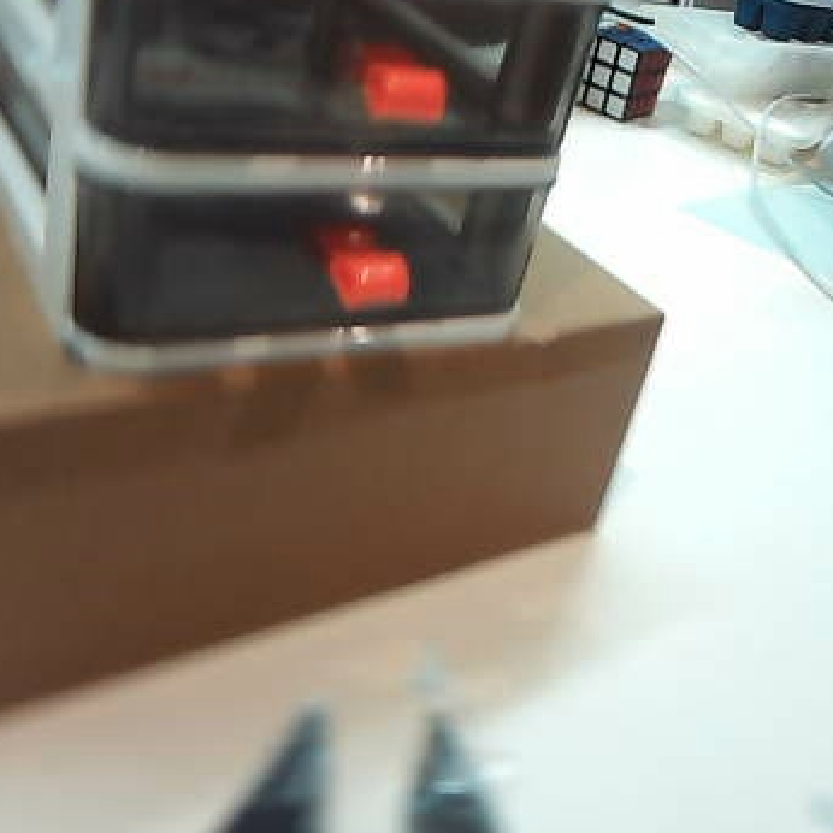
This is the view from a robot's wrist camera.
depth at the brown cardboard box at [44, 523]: 26.4cm
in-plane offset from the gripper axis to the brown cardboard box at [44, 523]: left by 9.8cm and down by 9.2cm
